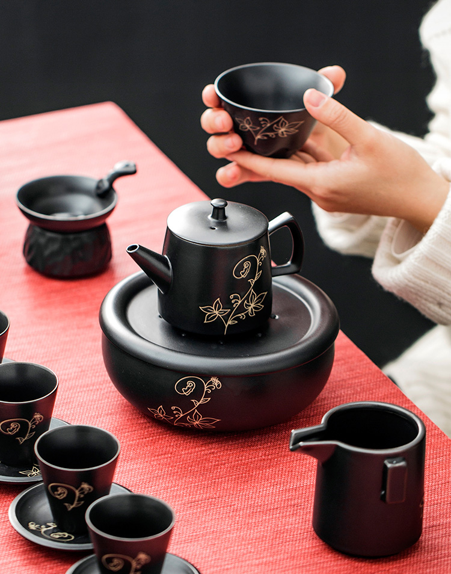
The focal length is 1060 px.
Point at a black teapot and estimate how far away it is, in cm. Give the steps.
Position in the image: (217, 266)
Edges: (158, 293), (300, 230)
Size in pixels = sqrt((300 - 158)**2 + (293 - 230)**2) = 155 px
Physical size ~ 12.0 cm
Distance = focal length * physical size / size in pixels = 1060 * 12.0 / 155 = 82.1 cm
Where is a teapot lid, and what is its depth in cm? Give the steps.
Position in the image: (217, 222)
Edges: (168, 221), (267, 224)
Size in pixels = sqrt((267 - 168)**2 + (224 - 221)**2) = 99 px
Physical size ~ 7.7 cm
Distance = focal length * physical size / size in pixels = 1060 * 7.7 / 99 = 82.4 cm
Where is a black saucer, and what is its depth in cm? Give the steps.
Position in the image: (42, 520)
Edges: (9, 511), (88, 535)
Size in pixels = sqrt((88 - 9)**2 + (535 - 511)**2) = 83 px
Physical size ~ 5.8 cm
Distance = focal length * physical size / size in pixels = 1060 * 5.8 / 83 = 74.1 cm
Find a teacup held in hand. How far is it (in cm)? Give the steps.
Position in the image: (270, 105)
Edges: (216, 79), (313, 126)
Size in pixels = sqrt((313 - 216)**2 + (126 - 79)**2) = 108 px
Physical size ~ 10.4 cm
Distance = focal length * physical size / size in pixels = 1060 * 10.4 / 108 = 102.1 cm
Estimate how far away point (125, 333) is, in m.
0.821
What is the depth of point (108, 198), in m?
1.079
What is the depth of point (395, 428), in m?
0.751
